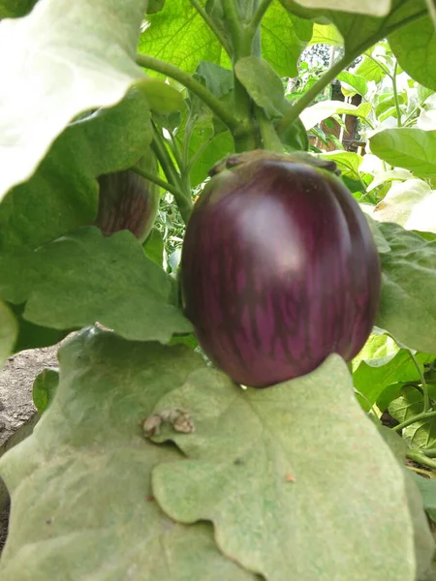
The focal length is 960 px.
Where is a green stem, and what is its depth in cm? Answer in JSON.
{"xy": [340, 68], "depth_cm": 59.5}
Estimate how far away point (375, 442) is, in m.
0.47
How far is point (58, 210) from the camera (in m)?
0.56
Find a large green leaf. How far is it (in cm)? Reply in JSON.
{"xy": [290, 479], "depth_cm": 47.4}
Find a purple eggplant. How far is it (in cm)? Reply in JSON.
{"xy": [278, 269], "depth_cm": 49.8}
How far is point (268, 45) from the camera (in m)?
0.79
